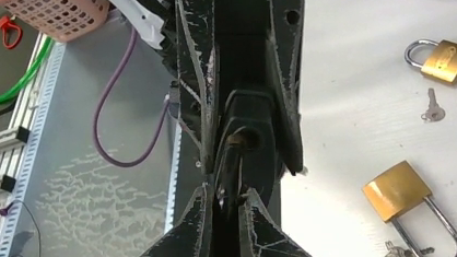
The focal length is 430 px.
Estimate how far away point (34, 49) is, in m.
1.020
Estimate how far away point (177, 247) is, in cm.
9.2
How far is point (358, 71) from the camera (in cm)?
55.0
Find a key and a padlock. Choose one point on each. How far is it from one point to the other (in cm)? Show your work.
Key: at (436, 113), depth ≈ 47.5 cm
Padlock: at (398, 189), depth ≈ 44.4 cm
Gap in the image plane ≈ 9.9 cm
Depth gap = 47.5 − 44.4 = 3.1 cm
Distance = √(gap in the image plane² + depth gap²) = √(9.9² + 3.1²) = 10.4 cm
